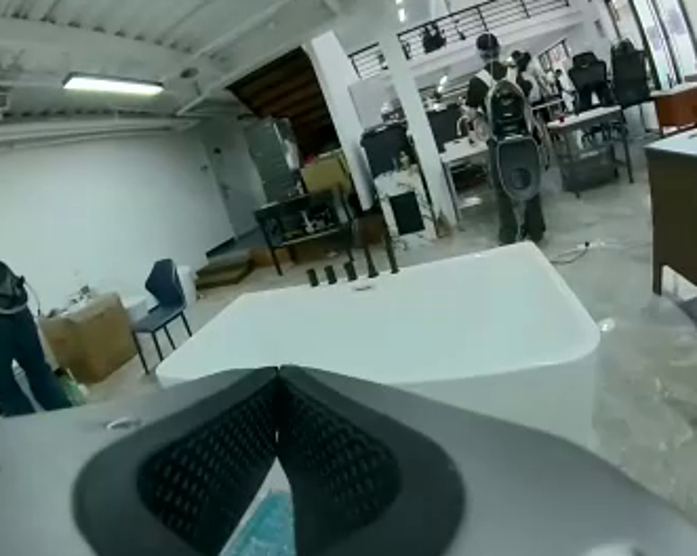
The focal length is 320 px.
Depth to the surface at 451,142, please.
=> 128.2 inches
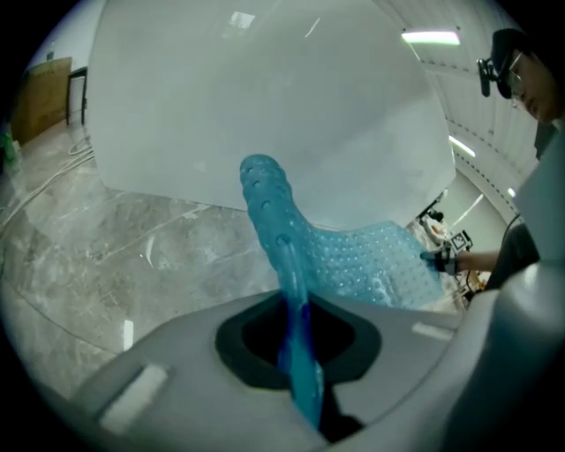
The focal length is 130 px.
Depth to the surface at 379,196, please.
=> 17.6 inches
